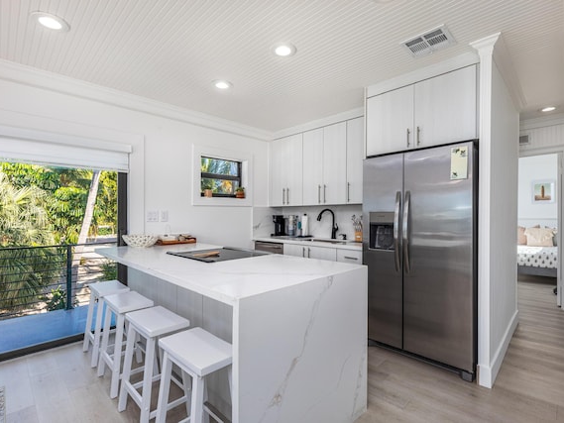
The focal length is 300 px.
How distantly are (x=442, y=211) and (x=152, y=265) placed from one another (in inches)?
80.5

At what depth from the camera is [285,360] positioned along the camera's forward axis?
1339 mm

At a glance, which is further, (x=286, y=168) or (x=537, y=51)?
(x=286, y=168)

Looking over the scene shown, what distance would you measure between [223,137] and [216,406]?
9.94 feet

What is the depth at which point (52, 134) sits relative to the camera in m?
2.65

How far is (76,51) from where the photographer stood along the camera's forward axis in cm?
225

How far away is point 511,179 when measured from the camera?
2.87 meters

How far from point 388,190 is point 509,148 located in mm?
1289

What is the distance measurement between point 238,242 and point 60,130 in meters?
2.23

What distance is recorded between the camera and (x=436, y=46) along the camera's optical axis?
2119mm

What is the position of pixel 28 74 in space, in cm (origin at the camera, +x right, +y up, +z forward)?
(-208, 112, 253)

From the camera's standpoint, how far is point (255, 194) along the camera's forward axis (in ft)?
14.0

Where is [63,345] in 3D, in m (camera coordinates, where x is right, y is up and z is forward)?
(-1.97, -1.21, 2.79)

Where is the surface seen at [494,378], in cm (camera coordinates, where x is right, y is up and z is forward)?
(153, -121, 214)

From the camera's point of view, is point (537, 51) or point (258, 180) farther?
point (258, 180)

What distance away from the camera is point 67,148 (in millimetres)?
2757

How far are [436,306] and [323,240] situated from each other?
170 centimetres

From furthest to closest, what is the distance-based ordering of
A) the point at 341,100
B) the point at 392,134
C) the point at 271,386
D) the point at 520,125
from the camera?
the point at 520,125 → the point at 341,100 → the point at 392,134 → the point at 271,386

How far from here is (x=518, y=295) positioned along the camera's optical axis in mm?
4427

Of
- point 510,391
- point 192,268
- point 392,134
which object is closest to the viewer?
point 192,268

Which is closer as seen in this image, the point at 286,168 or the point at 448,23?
the point at 448,23

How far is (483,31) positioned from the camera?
1.94m

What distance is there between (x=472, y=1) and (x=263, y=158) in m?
3.06
